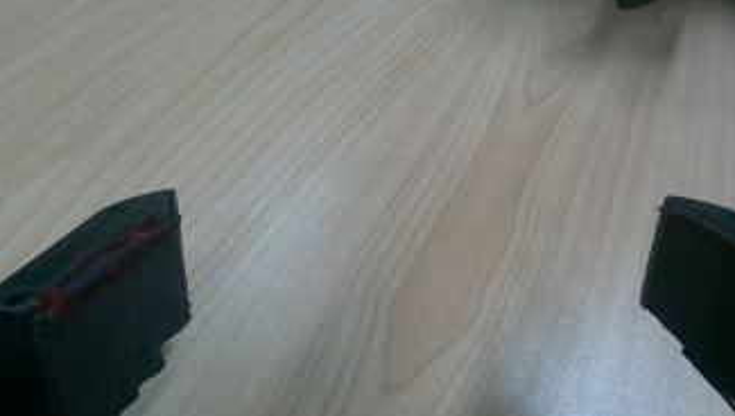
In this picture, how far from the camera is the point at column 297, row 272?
Estimated at 5.7in.
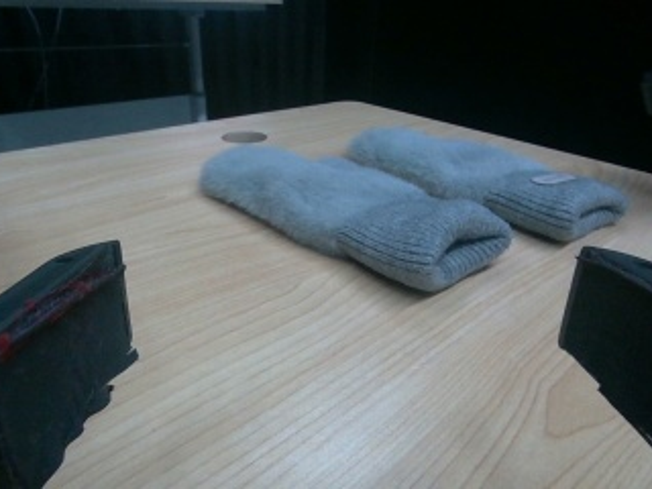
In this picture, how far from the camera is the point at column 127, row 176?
Estimated at 14.5in.
